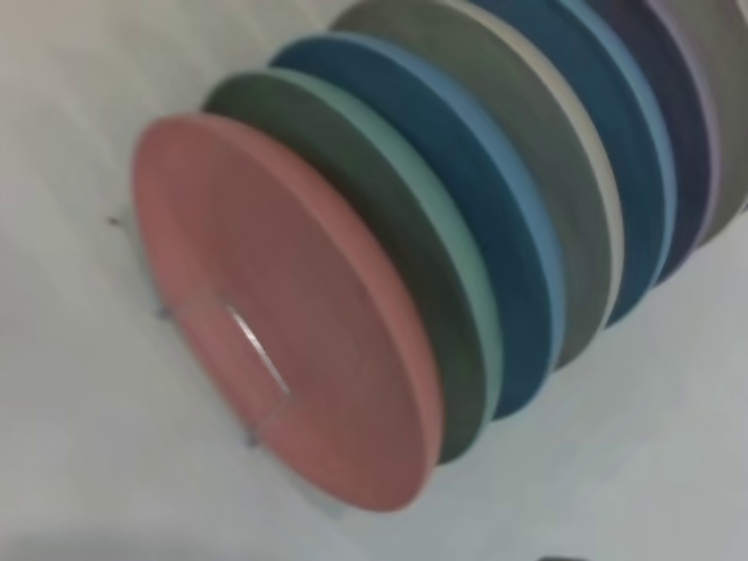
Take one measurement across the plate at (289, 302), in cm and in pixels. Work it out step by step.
Real size ≈ 18.8 cm
Edges: (167, 119), (416, 493)
Apparent size = sqrt((416 - 167)^2 + (493 - 119)^2) = 449 px
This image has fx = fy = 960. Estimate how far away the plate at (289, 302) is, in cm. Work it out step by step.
Distance from the camera = focal length * real size / apparent size = 960 * 18.8 / 449 = 40.2 cm
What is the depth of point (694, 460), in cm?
61.8
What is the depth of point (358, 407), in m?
0.44
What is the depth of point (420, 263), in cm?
37.3
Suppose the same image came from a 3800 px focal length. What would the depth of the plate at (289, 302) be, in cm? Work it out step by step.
Distance from the camera = focal length * real size / apparent size = 3800 * 18.8 / 449 = 159.1 cm
